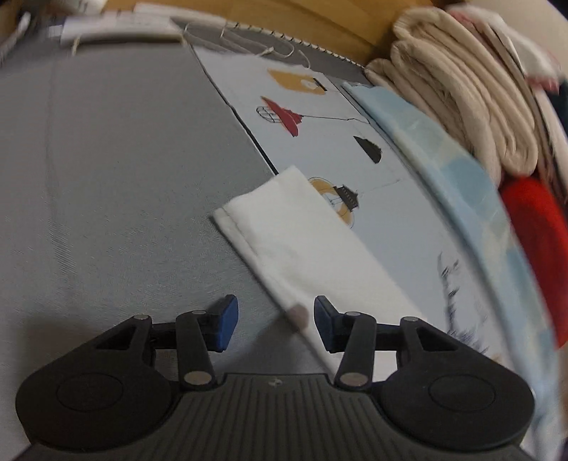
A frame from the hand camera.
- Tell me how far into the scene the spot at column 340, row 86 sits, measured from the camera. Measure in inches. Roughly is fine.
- Approximately 21 in
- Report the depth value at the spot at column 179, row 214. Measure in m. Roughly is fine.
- Approximately 0.18 m
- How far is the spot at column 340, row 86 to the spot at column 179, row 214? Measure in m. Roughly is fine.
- Approximately 0.51 m
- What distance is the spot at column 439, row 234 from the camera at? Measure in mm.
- Approximately 397 mm
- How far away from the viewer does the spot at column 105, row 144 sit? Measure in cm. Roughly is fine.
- Approximately 18 cm
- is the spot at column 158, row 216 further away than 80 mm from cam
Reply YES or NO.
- YES
